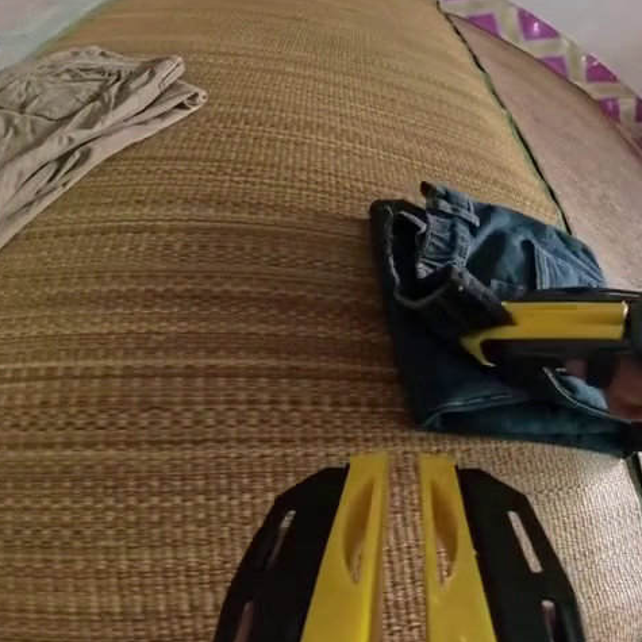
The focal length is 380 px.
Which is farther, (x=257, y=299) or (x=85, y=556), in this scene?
(x=257, y=299)

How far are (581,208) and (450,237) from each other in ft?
2.114

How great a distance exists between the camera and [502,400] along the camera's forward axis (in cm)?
35.0

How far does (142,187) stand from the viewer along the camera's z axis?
44.4 centimetres

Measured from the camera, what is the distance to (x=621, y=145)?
1476 millimetres

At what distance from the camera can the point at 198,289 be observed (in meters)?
0.382

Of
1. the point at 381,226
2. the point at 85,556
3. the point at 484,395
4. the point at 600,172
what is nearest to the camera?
the point at 85,556

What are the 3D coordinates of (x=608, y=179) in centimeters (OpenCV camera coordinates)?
(90.4, -56.3, 105.1)

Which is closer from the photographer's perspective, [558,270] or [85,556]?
[85,556]

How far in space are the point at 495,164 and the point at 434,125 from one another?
13.9 centimetres

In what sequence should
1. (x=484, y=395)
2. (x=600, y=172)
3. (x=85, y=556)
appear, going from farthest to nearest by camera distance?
(x=600, y=172), (x=484, y=395), (x=85, y=556)

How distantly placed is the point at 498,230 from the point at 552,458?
29.3 cm

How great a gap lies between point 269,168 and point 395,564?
484 mm

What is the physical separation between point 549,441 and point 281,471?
32.1 centimetres

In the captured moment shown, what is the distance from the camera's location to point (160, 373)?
330mm

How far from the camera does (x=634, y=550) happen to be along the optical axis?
0.337 meters

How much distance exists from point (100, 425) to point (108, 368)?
0.169ft

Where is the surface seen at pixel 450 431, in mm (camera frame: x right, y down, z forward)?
(130, 108, 358)

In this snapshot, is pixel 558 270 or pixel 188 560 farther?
pixel 558 270

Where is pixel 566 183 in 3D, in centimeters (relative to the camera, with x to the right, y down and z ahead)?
(58.0, -39.5, 83.6)

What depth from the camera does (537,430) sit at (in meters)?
0.376

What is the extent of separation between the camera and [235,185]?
0.472 m

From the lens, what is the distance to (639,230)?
937 mm
